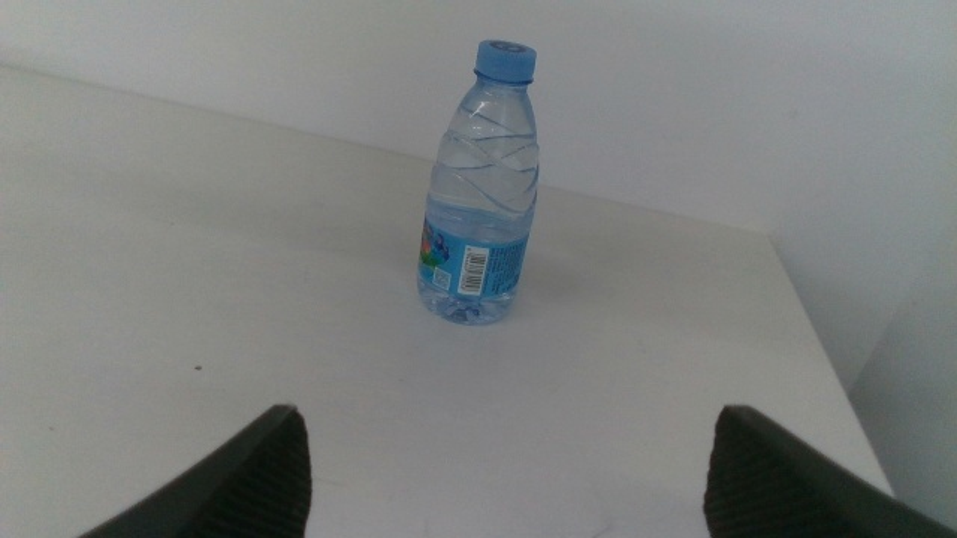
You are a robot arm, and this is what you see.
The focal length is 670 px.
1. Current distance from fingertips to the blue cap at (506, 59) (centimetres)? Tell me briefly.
Measured from the fingertips, the blue cap at (506, 59) is 27.2 cm away.
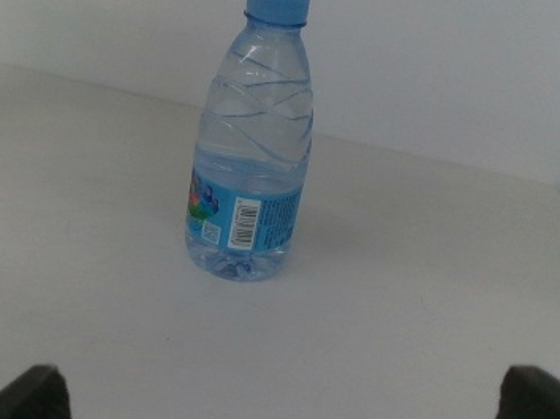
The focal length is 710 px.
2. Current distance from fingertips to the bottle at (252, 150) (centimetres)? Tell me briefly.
Measured from the fingertips, the bottle at (252, 150) is 27.2 cm away.
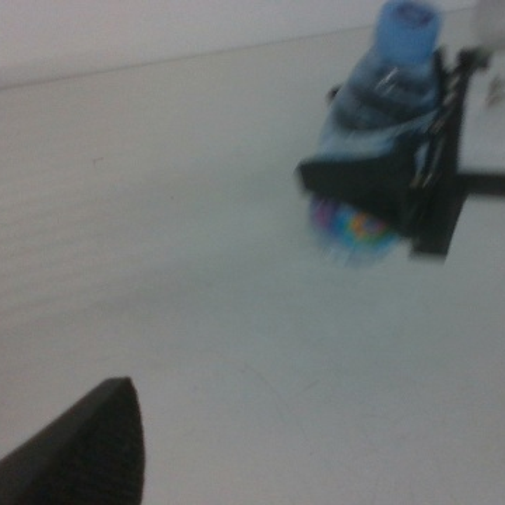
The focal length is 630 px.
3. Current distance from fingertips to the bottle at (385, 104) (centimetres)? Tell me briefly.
Measured from the fingertips, the bottle at (385, 104) is 26.5 cm away.
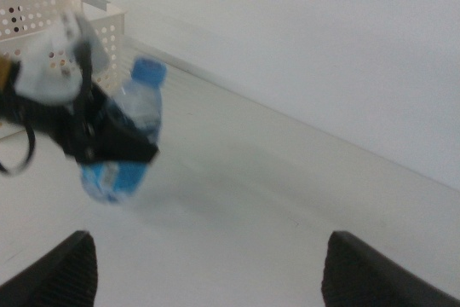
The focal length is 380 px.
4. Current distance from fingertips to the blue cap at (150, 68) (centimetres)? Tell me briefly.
Measured from the fingertips, the blue cap at (150, 68) is 25.1 cm away.
